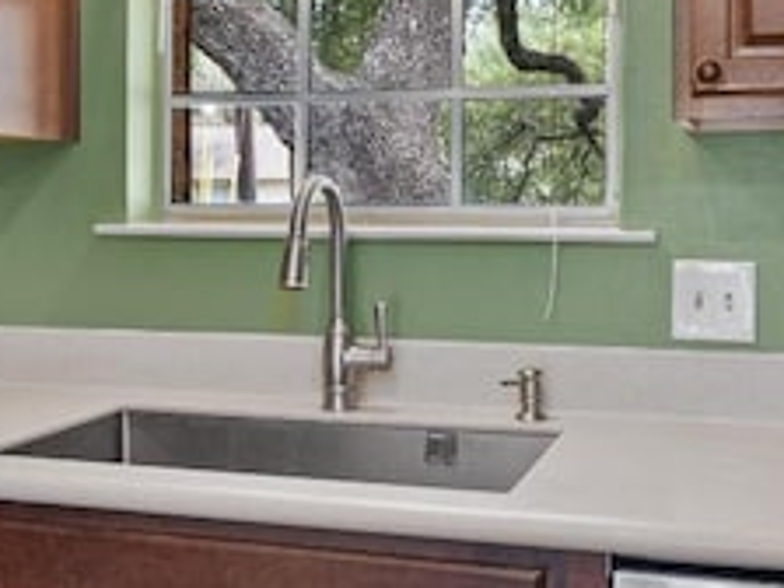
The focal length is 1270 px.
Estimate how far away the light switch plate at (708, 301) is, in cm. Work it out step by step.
Edges: (669, 301), (756, 301)
Physical size ≈ 13.2 cm
Apparent size = 756 - 669 = 87 px
Depth = focal length × physical size / apparent size = 1270 × 13.2 / 87 = 192.7 cm
